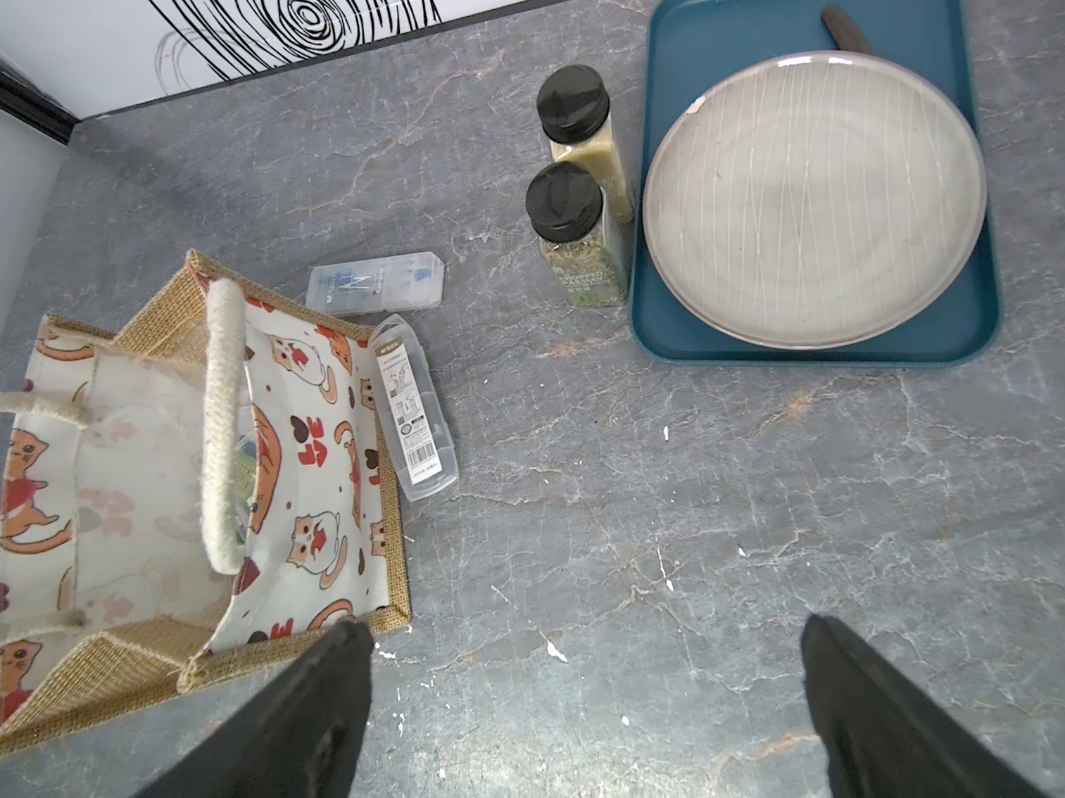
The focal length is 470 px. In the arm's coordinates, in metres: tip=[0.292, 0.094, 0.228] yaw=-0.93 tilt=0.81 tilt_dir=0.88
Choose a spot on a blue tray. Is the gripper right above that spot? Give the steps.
Blue tray: pixel (730, 22)
Going straight down, the gripper lands at: (674, 575)
Gap right in the image ≈ 0.065 m
Gap up in the image ≈ 0.390 m
Image right, in the arm's axes = (cos(yaw), sin(yaw)) = (cos(-0.93), sin(-0.93)) = (0.598, -0.802)
Image up, in the arm's axes = (-sin(yaw), cos(yaw)) = (0.802, 0.598)
Move = gap right × image right + gap up × image up = 0.065 × (0.598, -0.802) + 0.390 × (0.802, 0.598) = (0.352, 0.181) m
Target = tip + move = (0.292, 0.094) + (0.352, 0.181) = (0.644, 0.275) m
Length of the move = √(0.352² + 0.181²) = 0.396 m
Lined up (within 0.02 m)? 0.396 ≥ 0.02, so no
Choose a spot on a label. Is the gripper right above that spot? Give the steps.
Label: pixel (392, 356)
Going straight down, the gripper lands at: (674, 575)
Gap right in the image ≈ -0.217 m
Gap up in the image ≈ 0.151 m
Image right, in the arm's axes = (cos(yaw), sin(yaw)) = (cos(-0.93), sin(-0.93)) = (0.598, -0.802)
Image up, in the arm's axes = (-sin(yaw), cos(yaw)) = (0.802, 0.598)
Move = gap right × image right + gap up × image up = -0.217 × (0.598, -0.802) + 0.151 × (0.802, 0.598) = (-0.009, 0.264) m
Target = tip + move = (0.292, 0.094) + (-0.009, 0.264) = (0.283, 0.358) m
Length of the move = √((-0.009)² + 0.264²) = 0.264 m
Lined up (within 0.02 m)? 0.264 ≥ 0.02, so no
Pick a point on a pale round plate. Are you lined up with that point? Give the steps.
Pale round plate: pixel (814, 192)
Going straight down, the gripper lands at: (674, 575)
Gap right in the image ≈ 0.109 m
Gap up in the image ≈ 0.231 m
Image right, in the arm's axes = (cos(yaw), sin(yaw)) = (cos(-0.93), sin(-0.93)) = (0.598, -0.802)
Image up, in the arm's axes = (-sin(yaw), cos(yaw)) = (0.802, 0.598)
Move = gap right × image right + gap up × image up = 0.109 × (0.598, -0.802) + 0.231 × (0.802, 0.598) = (0.250, 0.051) m
Target = tip + move = (0.292, 0.094) + (0.250, 0.051) = (0.542, 0.145) m
Length of the move = √(0.250² + 0.051²) = 0.255 m
Lined up (within 0.02 m)? 0.255 ≥ 0.02, so no
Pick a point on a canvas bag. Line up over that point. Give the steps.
Canvas bag: pixel (148, 423)
Going straight down, the gripper lands at: (674, 575)
Gap right in the image ≈ -0.352 m
Gap up in the image ≈ 0.088 m
Image right, in the arm's axes = (cos(yaw), sin(yaw)) = (cos(-0.93), sin(-0.93)) = (0.598, -0.802)
Image up, in the arm's axes = (-sin(yaw), cos(yaw)) = (0.802, 0.598)
Move = gap right × image right + gap up × image up = -0.352 × (0.598, -0.802) + 0.088 × (0.802, 0.598) = (-0.140, 0.335) m
Target = tip + move = (0.292, 0.094) + (-0.140, 0.335) = (0.152, 0.429) m
Length of the move = √((-0.140)² + 0.335²) = 0.363 m
Lined up already (within 0.02 m)? 0.363 ≥ 0.02, so no
